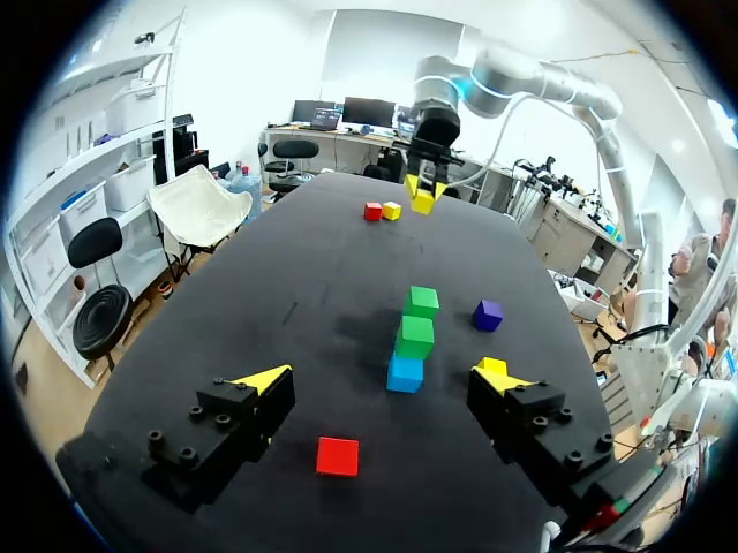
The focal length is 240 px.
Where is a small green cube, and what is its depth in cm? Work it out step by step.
Location: (421, 304)
Endpoints: (405, 299), (438, 305)
Size in the image = sqrt((438 - 405)^2 + (305 - 299)^2) = 34 px
Physical size: about 3.7 cm
Depth = focal length * physical size / size in the image = 240 * 3.7 / 34 = 26.1 cm
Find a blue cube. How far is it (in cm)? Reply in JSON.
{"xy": [406, 371], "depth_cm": 22.0}
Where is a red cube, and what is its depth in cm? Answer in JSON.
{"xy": [337, 454], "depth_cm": 14.9}
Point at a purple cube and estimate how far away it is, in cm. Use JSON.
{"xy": [488, 316], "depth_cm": 30.6}
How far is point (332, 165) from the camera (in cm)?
272.7
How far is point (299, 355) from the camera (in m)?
0.245
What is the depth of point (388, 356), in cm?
26.7
